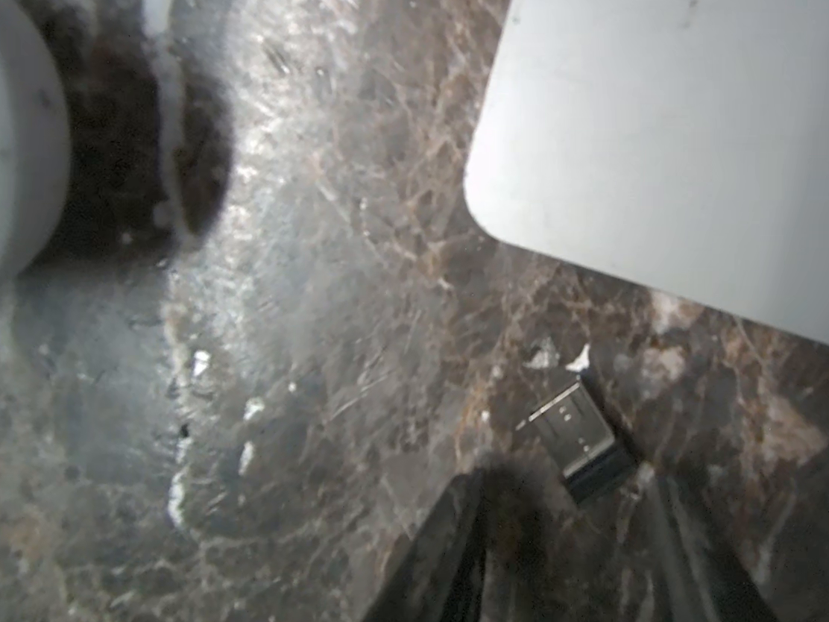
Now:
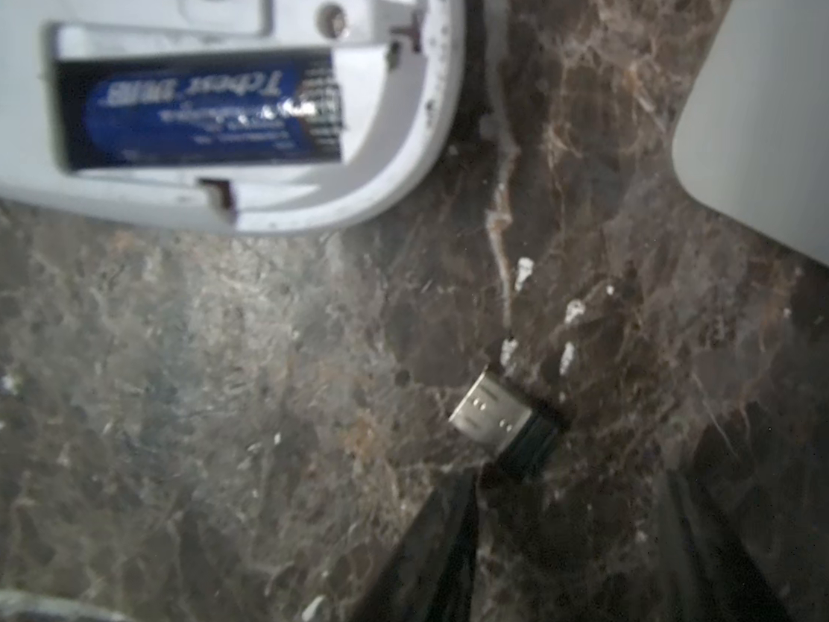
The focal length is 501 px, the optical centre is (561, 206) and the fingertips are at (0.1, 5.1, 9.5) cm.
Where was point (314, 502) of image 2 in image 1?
out of view
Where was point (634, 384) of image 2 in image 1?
[318, 488]
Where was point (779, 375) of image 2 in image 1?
[478, 484]
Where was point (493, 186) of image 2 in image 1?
[167, 275]
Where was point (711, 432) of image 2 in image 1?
[403, 543]
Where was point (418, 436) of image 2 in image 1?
[88, 535]
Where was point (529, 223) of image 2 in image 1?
[204, 314]
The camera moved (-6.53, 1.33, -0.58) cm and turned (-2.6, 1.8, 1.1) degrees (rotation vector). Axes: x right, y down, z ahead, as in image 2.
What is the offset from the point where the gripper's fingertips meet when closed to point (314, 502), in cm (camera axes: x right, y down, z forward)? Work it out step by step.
Match in image 1: out of view, so can't triangulate
Depth ≈ 10.3 cm
Right of the camera ≈ -5.1 cm
Down from the camera ≈ 5.7 cm
Offset = (right, down, depth) − fingertips = (-5.1, 5.7, 10.3) − (0.1, 5.1, 9.5) = (-5.2, 0.6, 0.8) cm
If I closed now, would that point be between the fingertips? no
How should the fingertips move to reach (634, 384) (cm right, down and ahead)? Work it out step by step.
Match in image 1: (318, 488)
Lens distortion: small
Corrected for the turn = (318, 488) rotated by (2.6, -1.8, -1.1) degrees = (310, 468)
Parallax in x = 310 − 634 = -324 px
Pixels from centre = 310 − 561 = -251 px
Depth = (focal length × move right − pixels from centre × move ahead) / parallax = (501 × (-6.53) − (-251) × (-0.58)) / (-324) = (-3271.53 − 145.58) / (-324) = -3417.11 / (-324) = 10.5 cm
Right of the camera ≈ 1.5 cm
Down from the camera ≈ 3.5 cm
Offset = (right, down, depth) − fingertips = (1.5, 3.5, 10.5) − (0.1, 5.1, 9.5) = (1.4, -1.6, 1.0) cm
If I closed now, would that point be between the fingertips? no
